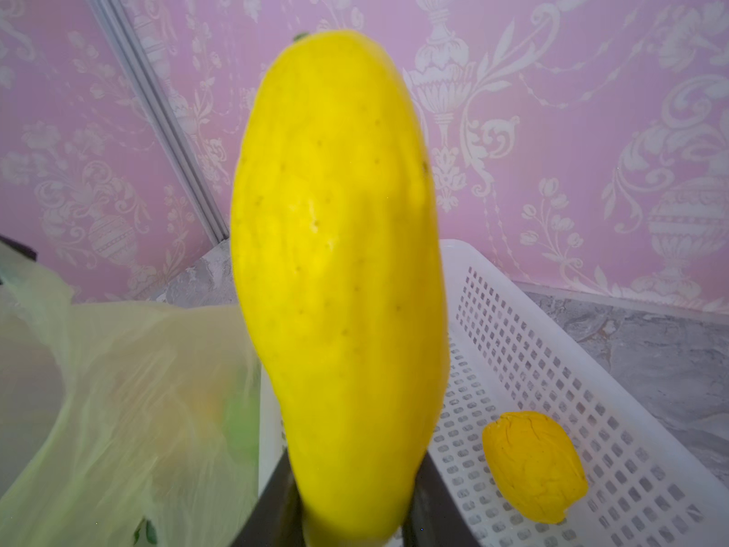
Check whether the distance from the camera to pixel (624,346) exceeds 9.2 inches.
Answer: Yes.
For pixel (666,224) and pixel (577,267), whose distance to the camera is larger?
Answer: pixel (577,267)
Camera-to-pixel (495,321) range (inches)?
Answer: 13.4
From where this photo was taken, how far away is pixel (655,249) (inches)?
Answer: 15.0
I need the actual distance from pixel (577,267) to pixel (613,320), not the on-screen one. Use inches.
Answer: 3.1
